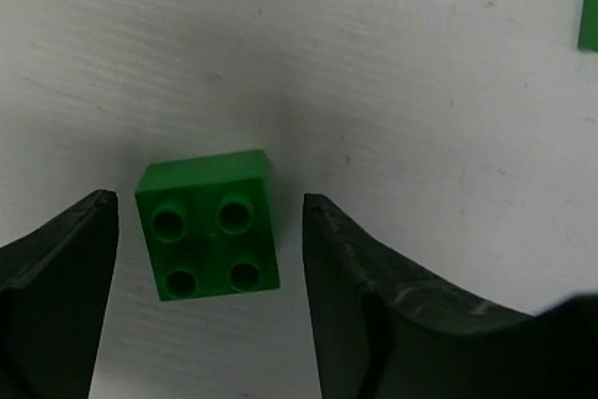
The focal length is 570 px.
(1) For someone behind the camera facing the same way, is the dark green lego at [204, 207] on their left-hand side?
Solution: yes
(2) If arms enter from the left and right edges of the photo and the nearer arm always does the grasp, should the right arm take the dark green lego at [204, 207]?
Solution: no
